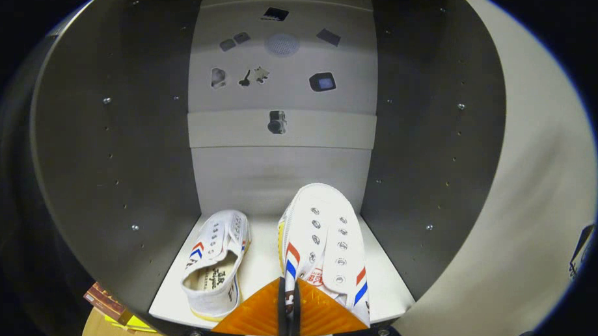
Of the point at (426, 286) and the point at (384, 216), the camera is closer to the point at (426, 286).
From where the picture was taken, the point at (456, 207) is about 16.3 cm away.
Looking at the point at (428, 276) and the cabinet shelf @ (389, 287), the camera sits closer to the point at (428, 276).
